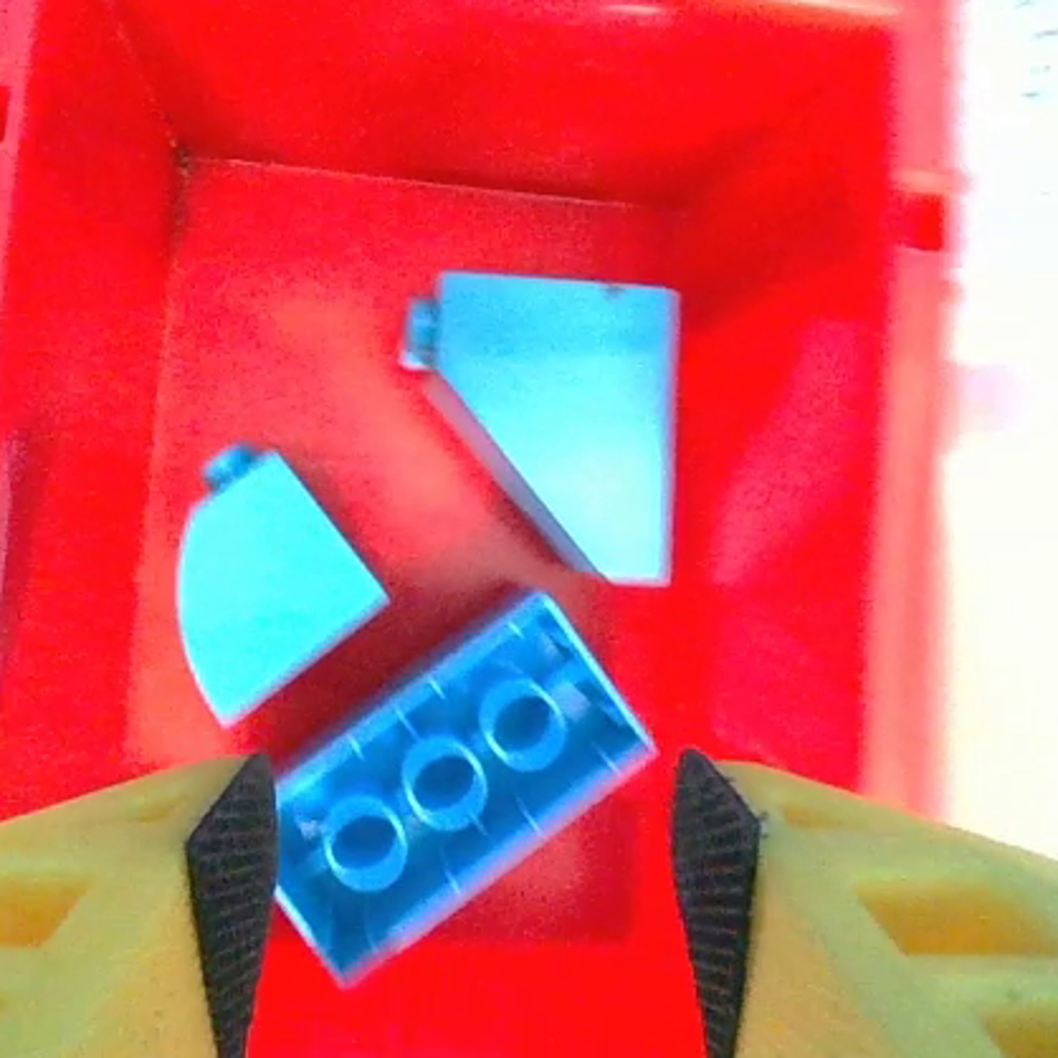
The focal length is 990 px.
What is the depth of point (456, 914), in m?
0.179
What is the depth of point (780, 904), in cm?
6.3
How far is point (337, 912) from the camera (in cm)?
15.7
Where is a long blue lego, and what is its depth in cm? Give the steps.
Location: (459, 773)
Edges: (285, 907), (598, 666)
Size in the image = √((598 - 285)² + (907 - 666)²) = 395 px
Actual size ≈ 6.2 cm
Depth = focal length × actual size / size in the image = 990 × 6.2 / 395 = 15.5 cm
